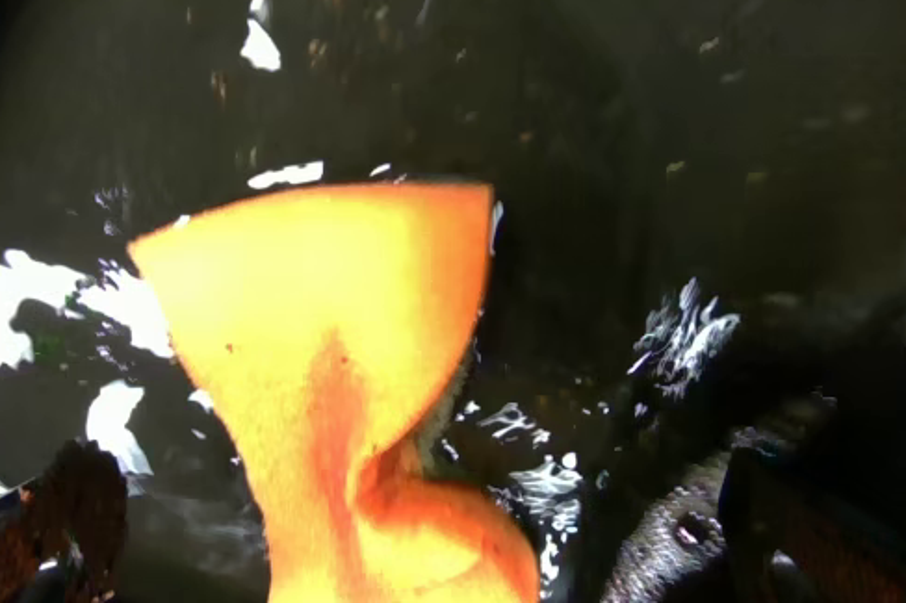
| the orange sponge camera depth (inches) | 3 |
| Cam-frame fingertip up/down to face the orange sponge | up |
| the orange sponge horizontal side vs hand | left |
